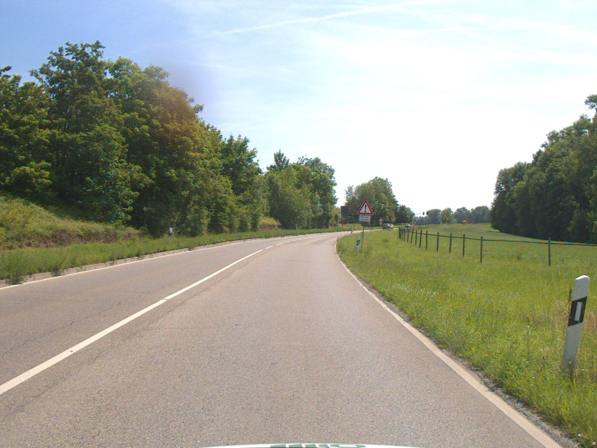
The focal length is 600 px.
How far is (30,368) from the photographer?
602 centimetres

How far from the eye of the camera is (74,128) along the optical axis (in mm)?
40401

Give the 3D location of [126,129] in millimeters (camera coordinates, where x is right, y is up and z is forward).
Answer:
(-11367, 5956, 39504)

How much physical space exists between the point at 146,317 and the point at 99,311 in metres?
1.00

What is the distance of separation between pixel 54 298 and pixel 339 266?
12.1 m

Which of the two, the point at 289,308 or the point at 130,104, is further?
the point at 130,104

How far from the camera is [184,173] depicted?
1631 inches

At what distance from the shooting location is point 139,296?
11598 millimetres

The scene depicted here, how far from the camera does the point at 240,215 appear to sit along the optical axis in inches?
2647

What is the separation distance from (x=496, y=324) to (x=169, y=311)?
5142 millimetres

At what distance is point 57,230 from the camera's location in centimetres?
2707

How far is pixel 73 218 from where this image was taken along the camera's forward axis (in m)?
32.5

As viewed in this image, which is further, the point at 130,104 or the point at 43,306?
the point at 130,104

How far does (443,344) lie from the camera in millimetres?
7772

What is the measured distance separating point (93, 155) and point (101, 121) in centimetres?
311

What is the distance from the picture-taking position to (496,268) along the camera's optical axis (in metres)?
23.7

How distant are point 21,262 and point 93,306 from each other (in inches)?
186

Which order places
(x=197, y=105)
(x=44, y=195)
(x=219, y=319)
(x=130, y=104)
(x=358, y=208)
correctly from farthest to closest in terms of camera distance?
(x=197, y=105) → (x=130, y=104) → (x=44, y=195) → (x=358, y=208) → (x=219, y=319)

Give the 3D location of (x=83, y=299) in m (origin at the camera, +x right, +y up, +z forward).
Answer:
(-3.97, -1.33, 11.03)

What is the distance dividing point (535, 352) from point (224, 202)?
176 ft

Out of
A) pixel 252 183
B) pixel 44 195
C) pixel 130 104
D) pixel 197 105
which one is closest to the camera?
pixel 44 195

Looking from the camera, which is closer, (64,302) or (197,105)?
(64,302)

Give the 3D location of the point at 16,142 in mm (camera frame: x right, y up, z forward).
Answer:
(-16318, 4490, 34517)
